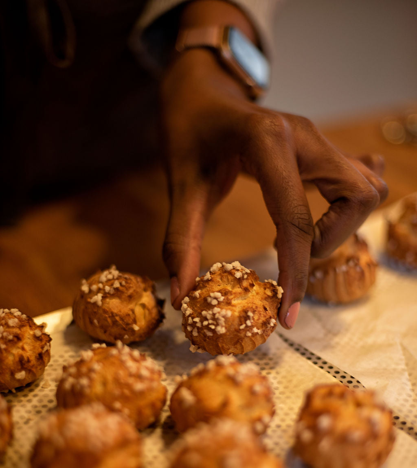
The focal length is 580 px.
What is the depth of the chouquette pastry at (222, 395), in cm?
22.0
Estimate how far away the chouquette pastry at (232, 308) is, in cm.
25.8
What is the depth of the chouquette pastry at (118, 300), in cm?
27.1
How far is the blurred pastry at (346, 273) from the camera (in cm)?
31.8
